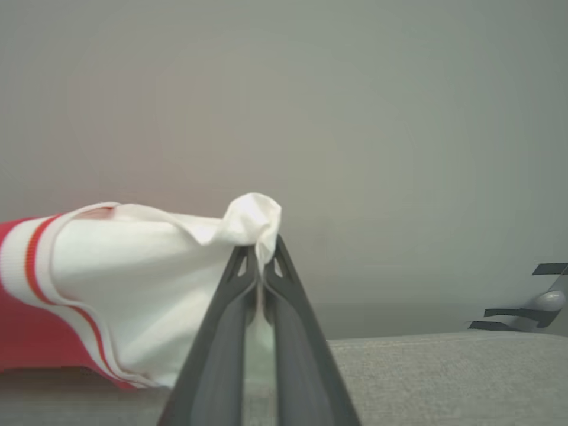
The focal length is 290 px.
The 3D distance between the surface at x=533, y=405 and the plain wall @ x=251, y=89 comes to 29.9 cm.
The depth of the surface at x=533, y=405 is 20.0 cm.
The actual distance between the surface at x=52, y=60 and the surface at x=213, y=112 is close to 13.6 cm.
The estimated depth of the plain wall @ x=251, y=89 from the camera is 23.5 cm.
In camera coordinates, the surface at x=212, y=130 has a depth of 25.3 cm.
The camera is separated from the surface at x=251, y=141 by 26.1 cm.
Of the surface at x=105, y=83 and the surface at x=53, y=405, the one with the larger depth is the surface at x=105, y=83.
